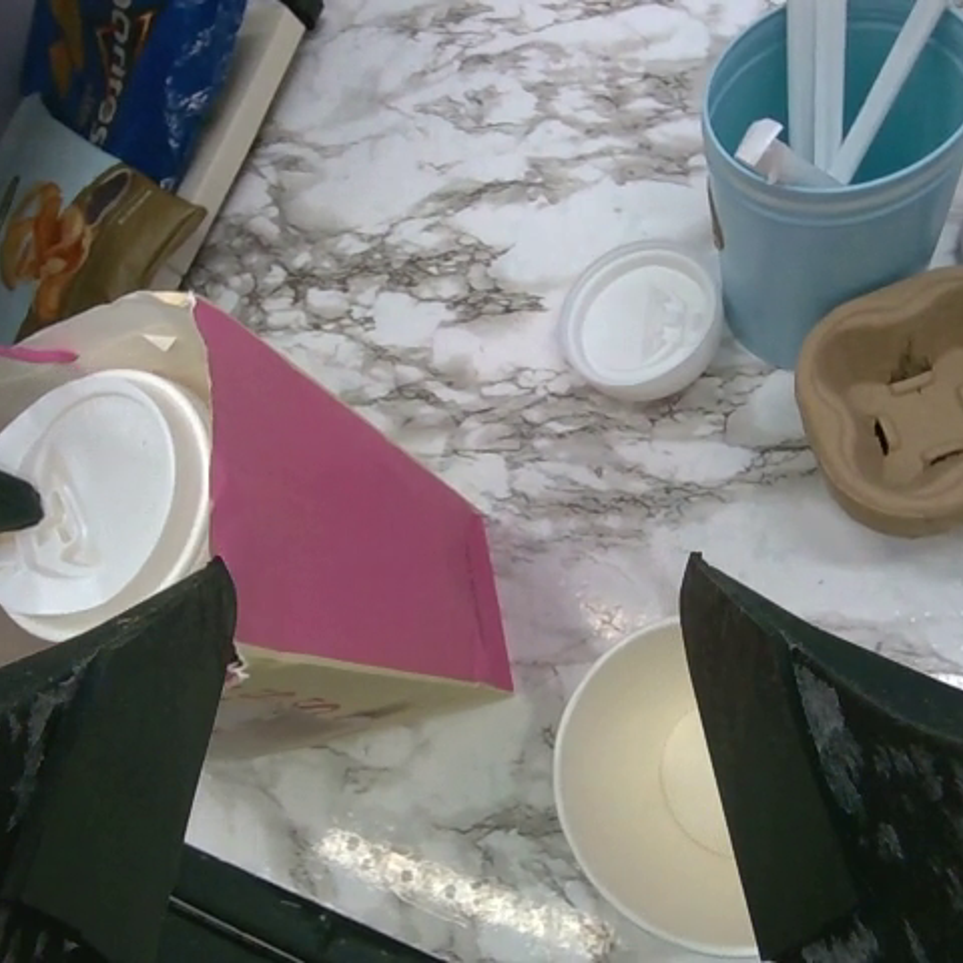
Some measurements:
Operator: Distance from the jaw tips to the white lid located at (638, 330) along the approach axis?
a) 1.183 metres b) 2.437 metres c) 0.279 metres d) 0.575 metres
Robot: c
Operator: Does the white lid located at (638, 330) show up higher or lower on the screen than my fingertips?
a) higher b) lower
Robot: a
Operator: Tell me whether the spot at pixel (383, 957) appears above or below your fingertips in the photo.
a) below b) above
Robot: a
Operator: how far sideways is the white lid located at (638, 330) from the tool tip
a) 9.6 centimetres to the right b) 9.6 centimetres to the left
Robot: a
